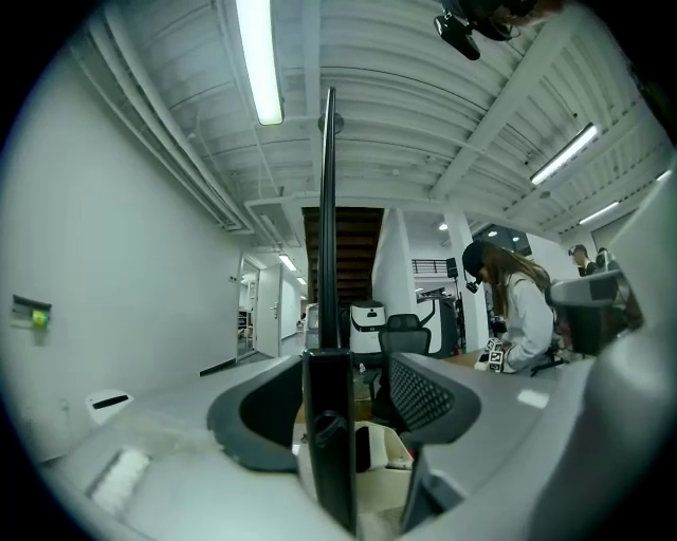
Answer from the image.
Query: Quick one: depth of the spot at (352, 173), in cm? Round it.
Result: 191
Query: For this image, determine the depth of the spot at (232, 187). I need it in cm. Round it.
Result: 186
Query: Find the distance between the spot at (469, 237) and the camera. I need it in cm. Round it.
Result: 197
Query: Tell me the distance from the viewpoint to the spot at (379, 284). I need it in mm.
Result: 2894
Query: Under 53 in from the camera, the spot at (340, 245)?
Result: Nope.
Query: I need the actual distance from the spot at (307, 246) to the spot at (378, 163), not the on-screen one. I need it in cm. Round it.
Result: 174
